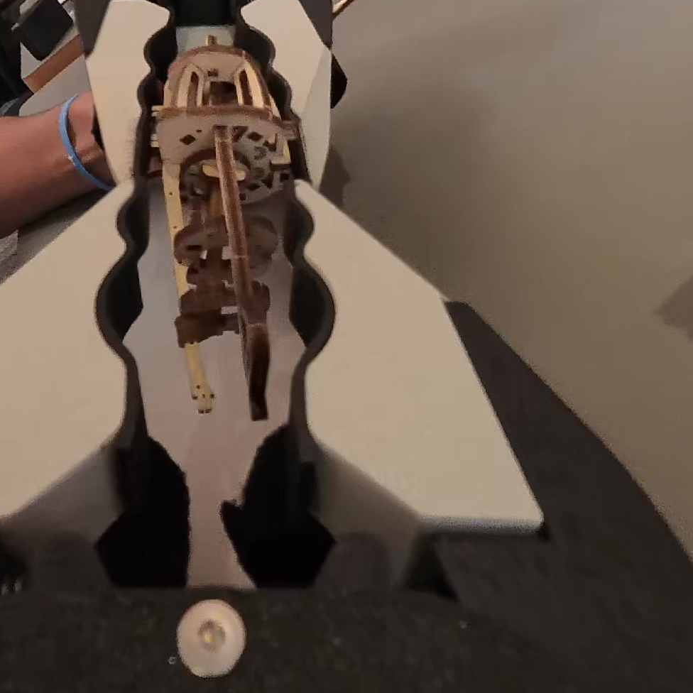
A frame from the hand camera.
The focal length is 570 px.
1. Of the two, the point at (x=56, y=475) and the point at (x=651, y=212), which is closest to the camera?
the point at (x=56, y=475)
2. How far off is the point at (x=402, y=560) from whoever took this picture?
around 2.9 inches
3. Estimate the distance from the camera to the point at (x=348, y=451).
around 2.9 inches
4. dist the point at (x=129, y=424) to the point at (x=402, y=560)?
around 1.4 inches
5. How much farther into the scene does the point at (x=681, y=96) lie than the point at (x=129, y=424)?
around 5.5 inches
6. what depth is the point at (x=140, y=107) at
around 6.2 inches
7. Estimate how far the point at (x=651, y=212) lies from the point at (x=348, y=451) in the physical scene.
around 6.2 inches
